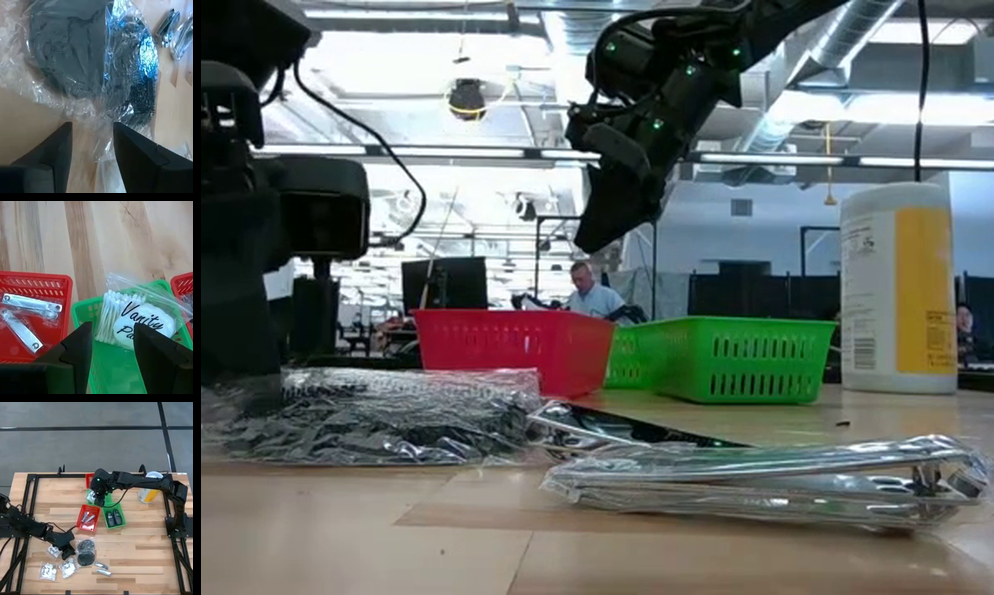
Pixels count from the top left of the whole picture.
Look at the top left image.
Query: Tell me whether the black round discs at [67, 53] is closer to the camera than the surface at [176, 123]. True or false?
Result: True
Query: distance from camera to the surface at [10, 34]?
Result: ~9.0 centimeters
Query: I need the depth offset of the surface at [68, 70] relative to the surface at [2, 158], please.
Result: ~2.4 centimeters
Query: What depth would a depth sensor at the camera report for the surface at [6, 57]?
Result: ~8.7 centimeters
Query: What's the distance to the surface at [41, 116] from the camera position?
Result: ~9.8 centimeters
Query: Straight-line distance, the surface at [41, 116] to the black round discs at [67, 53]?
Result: ~4.1 centimeters
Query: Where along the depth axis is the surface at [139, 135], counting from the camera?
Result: ~8.8 centimeters
